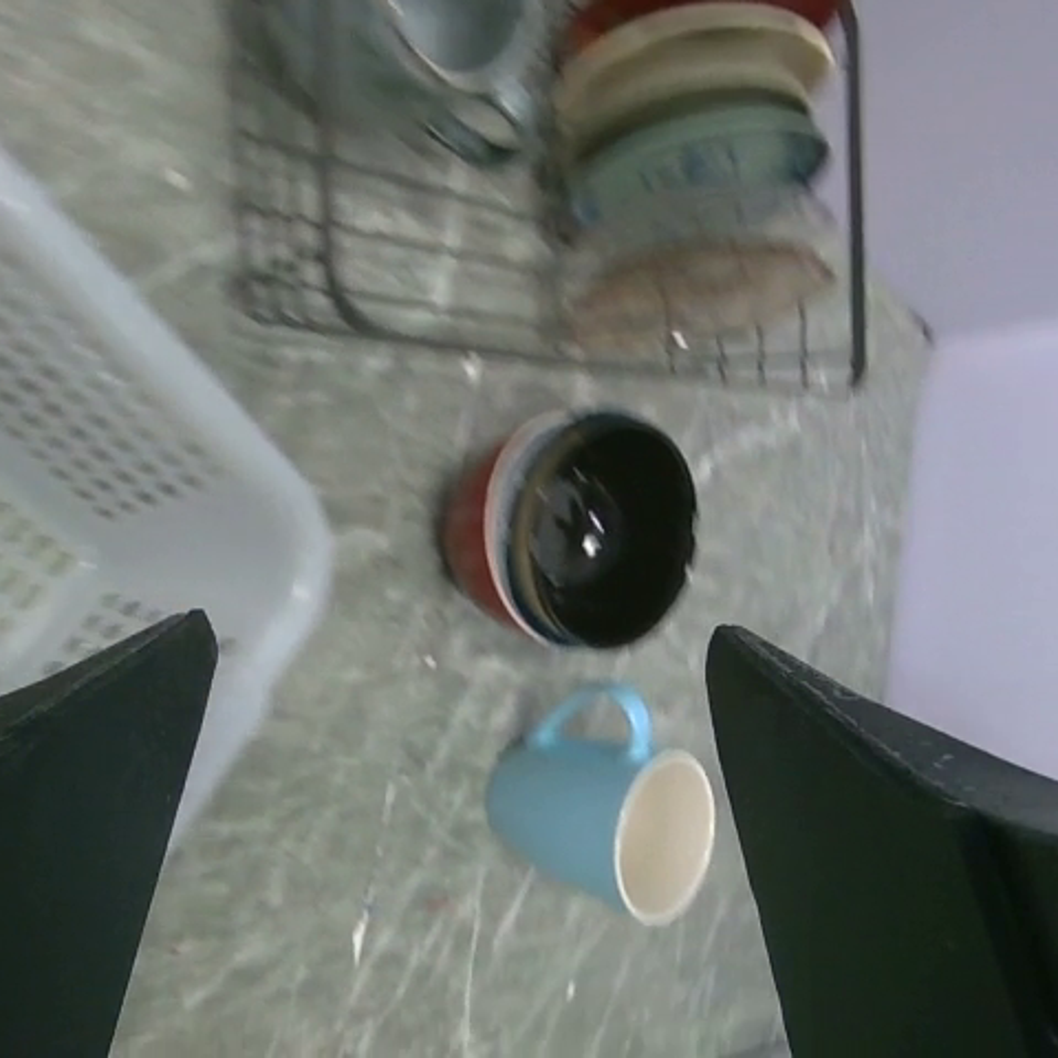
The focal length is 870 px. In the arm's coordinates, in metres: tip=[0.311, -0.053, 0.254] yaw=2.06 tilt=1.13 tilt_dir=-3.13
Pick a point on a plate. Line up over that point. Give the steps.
Plate: at (697, 49)
Spot straight below the gripper: (33, 602)
Gap right in the image ≈ 0.251 m
Gap up in the image ≈ 0.272 m
Image right, in the arm's axes = (cos(yaw), sin(yaw)) = (cos(2.06), sin(2.06)) = (-0.470, 0.883)
Image up, in the arm's axes = (-sin(yaw), cos(yaw)) = (-0.883, -0.470)
Move = gap right × image right + gap up × image up = 0.251 × (-0.470, 0.883) + 0.272 × (-0.883, -0.470) = (-0.358, 0.094) m
New position = tip + move = (0.311, -0.053) + (-0.358, 0.094) = (-0.047, 0.041) m
Distance to move = √((-0.358)² + 0.094²) = 0.370 m
Already lined up (within 0.02 m)? 0.370 ≥ 0.02, so no
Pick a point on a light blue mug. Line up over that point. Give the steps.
Light blue mug: at (609, 816)
Spot straight below the gripper: (33, 602)
Gap right in the image ≈ 0.230 m
Gap up in the image ≈ -0.100 m
Image right, in the arm's axes = (cos(yaw), sin(yaw)) = (cos(2.06), sin(2.06)) = (-0.470, 0.883)
Image up, in the arm's axes = (-sin(yaw), cos(yaw)) = (-0.883, -0.470)
Move = gap right × image right + gap up × image up = 0.230 × (-0.470, 0.883) + (-0.100) × (-0.883, -0.470) = (-0.020, 0.250) m
New position = tip + move = (0.311, -0.053) + (-0.020, 0.250) = (0.291, 0.197) m
Distance to move = √((-0.020)² + 0.250²) = 0.251 m
Already lined up (within 0.02 m)? 0.251 ≥ 0.02, so no
